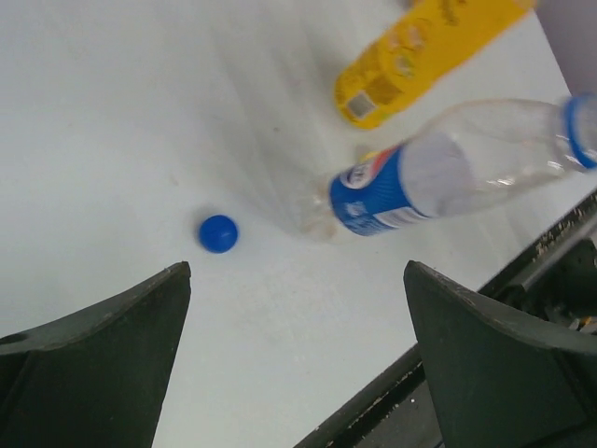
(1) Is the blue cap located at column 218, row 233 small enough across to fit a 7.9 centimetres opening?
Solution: Yes.
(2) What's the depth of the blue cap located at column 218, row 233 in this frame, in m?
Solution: 0.281 metres.
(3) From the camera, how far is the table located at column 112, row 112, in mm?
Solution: 277 millimetres.
